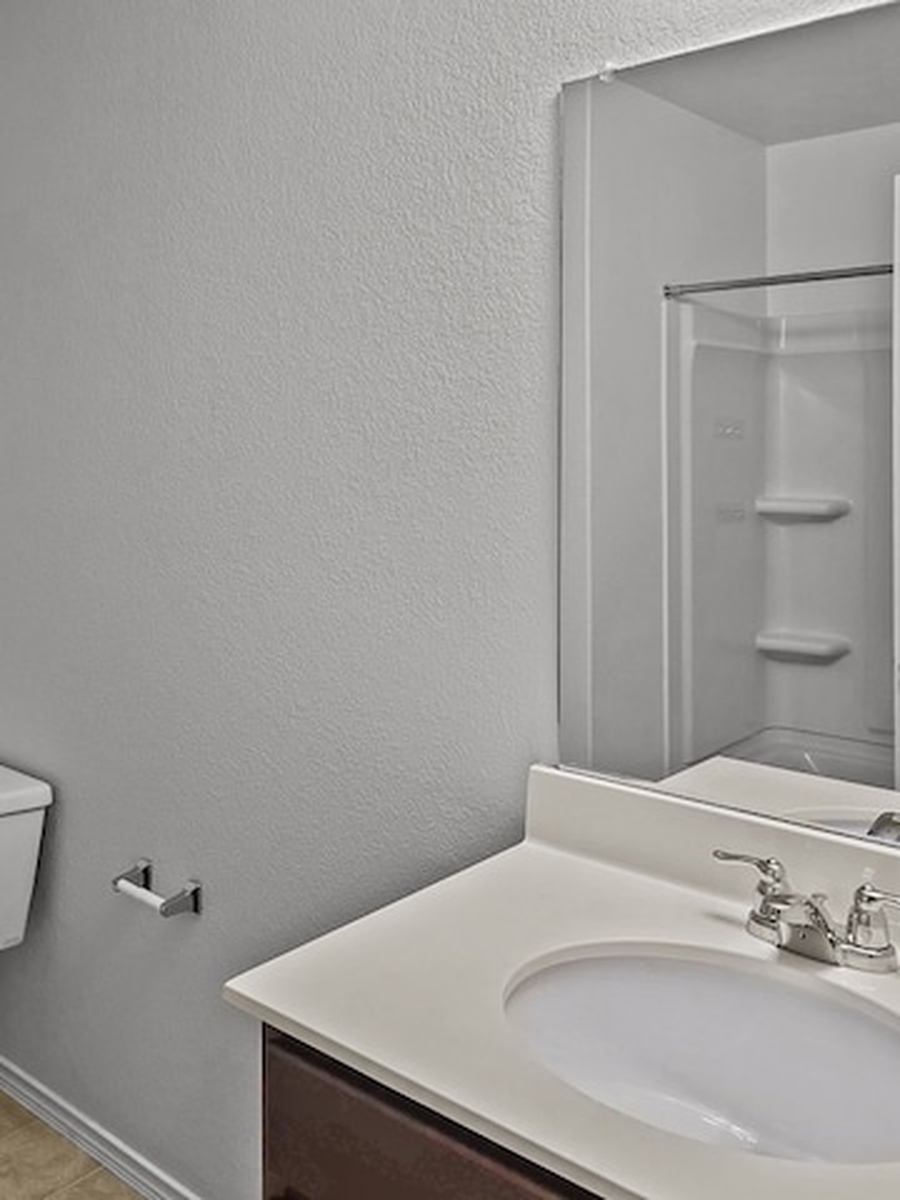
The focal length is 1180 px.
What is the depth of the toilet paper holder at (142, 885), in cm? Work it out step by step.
Opposite edges: (116, 876), (201, 912)
Physical span: about 16.5 cm
Span in the image = sqrt((201 - 116)^2 + (912 - 876)^2) = 92 px
Distance = focal length * physical span / span in the image = 1180 * 16.5 / 92 = 211.6 cm
